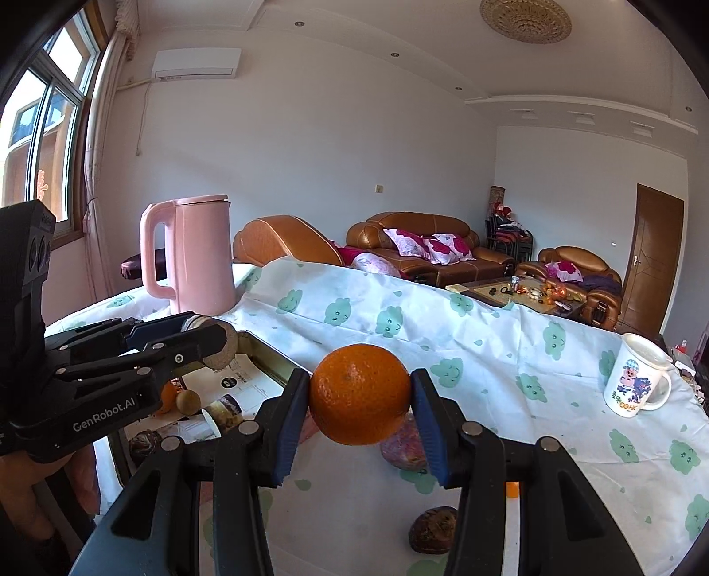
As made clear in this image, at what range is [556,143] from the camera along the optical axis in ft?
9.303

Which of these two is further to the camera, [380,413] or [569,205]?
[569,205]

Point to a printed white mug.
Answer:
(636, 381)

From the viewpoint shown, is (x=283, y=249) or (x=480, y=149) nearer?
(x=283, y=249)

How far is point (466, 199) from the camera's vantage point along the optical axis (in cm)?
367.1

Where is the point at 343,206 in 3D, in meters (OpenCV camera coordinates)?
(-0.151, -1.020, 2.685)

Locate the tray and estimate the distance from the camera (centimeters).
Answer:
(266, 361), 31.0 centimeters

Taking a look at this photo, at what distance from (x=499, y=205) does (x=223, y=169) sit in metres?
3.839

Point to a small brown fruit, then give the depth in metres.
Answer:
(188, 401), 0.217 metres

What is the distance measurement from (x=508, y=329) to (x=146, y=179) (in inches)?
98.92

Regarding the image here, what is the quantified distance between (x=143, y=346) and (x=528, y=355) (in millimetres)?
464

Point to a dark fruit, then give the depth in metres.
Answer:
(432, 530), 0.127 metres

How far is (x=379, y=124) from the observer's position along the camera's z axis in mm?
2546

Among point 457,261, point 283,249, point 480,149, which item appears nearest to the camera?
point 283,249

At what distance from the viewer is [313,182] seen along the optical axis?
2424mm

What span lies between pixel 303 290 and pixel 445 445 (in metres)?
0.448

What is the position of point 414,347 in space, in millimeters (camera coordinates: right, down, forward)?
(83, 62, 391)

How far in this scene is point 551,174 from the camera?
3.066 m

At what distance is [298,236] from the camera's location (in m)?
1.376

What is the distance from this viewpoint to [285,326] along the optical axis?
402mm

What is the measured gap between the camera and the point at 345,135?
240.8 cm
